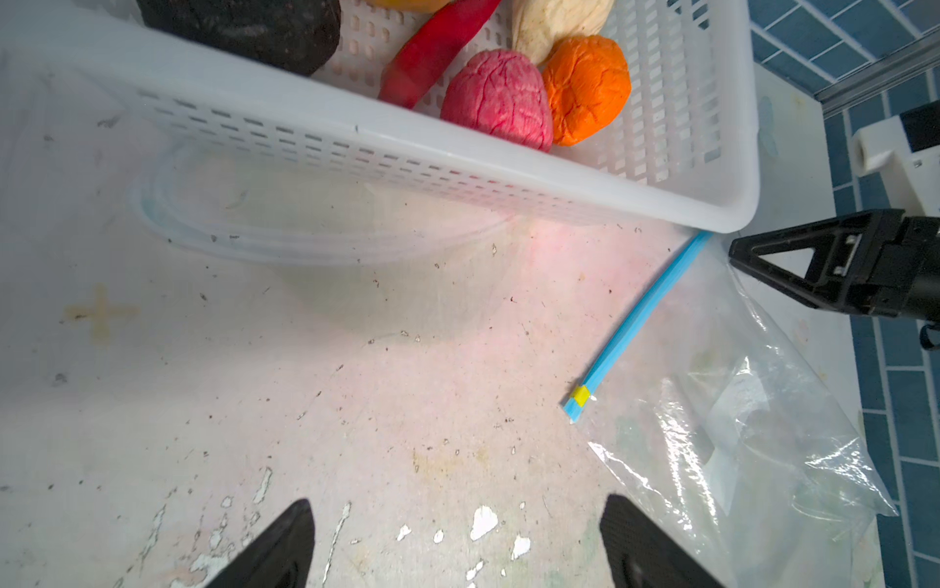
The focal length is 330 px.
<question>If I poke the left side of the yellow slider @ <579, 396>, as seen in the image, does it move closer to the red chili @ <437, 45>?
1: yes 2: no</question>
<answer>2: no</answer>
<question>If someone slid the yellow slider @ <579, 396> farther out on the gripper's same side, would it move left or right as seen by the camera?
1: left 2: right</question>
<answer>2: right</answer>
<question>If you spun the picture half a turn, which of the red chili @ <437, 45> or the yellow slider @ <579, 396> would sit higher in the frame?
1: the yellow slider 2: the red chili</question>
<answer>1: the yellow slider</answer>
